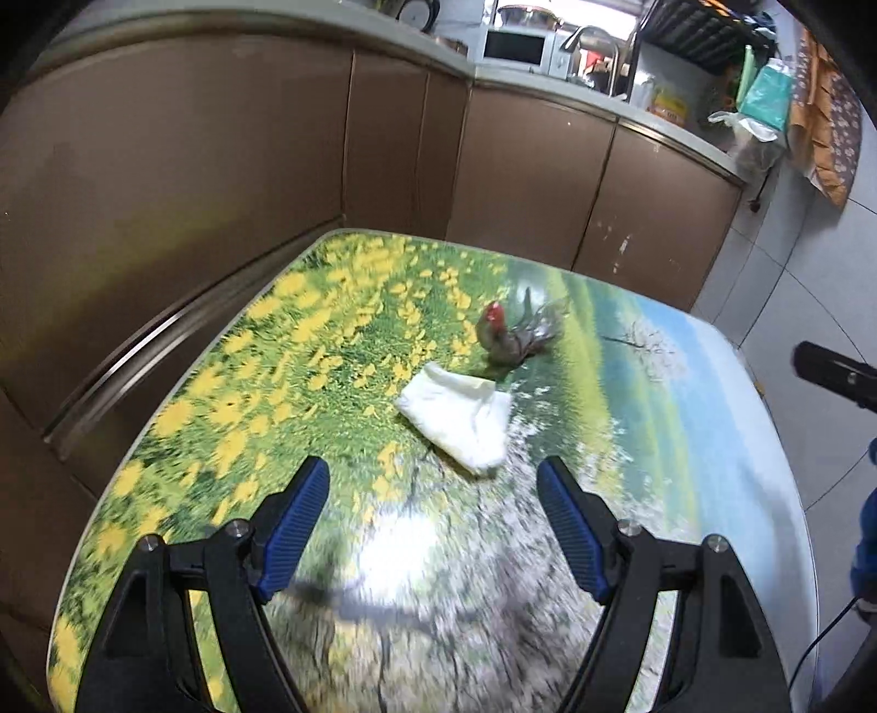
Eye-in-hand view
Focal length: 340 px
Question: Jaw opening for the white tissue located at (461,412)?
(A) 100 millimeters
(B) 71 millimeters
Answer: (B) 71 millimeters

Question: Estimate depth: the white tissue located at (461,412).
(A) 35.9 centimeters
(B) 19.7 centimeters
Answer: (B) 19.7 centimeters

